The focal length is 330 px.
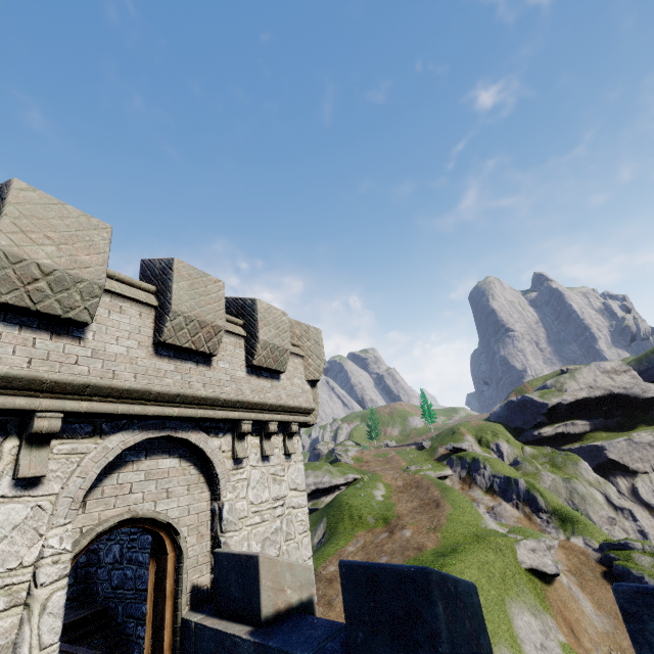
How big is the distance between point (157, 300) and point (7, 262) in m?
2.43

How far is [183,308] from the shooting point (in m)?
6.48

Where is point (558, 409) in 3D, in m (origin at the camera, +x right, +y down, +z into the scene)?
(42.27, 15.02, 59.72)

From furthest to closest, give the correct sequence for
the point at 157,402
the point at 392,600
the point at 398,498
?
the point at 398,498 → the point at 157,402 → the point at 392,600

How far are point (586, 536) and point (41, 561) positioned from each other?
4557 cm

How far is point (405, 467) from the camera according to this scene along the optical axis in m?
54.8

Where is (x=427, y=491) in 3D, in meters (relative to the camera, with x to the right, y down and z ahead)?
(13.32, 21.71, 43.28)

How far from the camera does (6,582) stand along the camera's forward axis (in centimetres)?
409

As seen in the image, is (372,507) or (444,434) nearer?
(372,507)

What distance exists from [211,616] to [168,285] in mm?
6059

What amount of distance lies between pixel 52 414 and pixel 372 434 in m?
79.8

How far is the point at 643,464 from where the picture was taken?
52.8 m

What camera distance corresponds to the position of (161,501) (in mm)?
6355

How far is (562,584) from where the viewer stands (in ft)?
88.0

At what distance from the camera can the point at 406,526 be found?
35.2 m

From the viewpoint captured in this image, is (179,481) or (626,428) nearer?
(179,481)

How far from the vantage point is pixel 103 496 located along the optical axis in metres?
5.61

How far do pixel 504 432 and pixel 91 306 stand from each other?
71781mm

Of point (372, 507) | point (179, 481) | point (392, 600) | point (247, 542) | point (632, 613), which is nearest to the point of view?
point (632, 613)

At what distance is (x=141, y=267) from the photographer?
286 inches

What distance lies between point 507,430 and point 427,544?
140 feet

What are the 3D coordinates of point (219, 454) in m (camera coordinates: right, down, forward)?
(-2.41, 2.84, 7.31)

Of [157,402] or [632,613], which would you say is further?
[157,402]
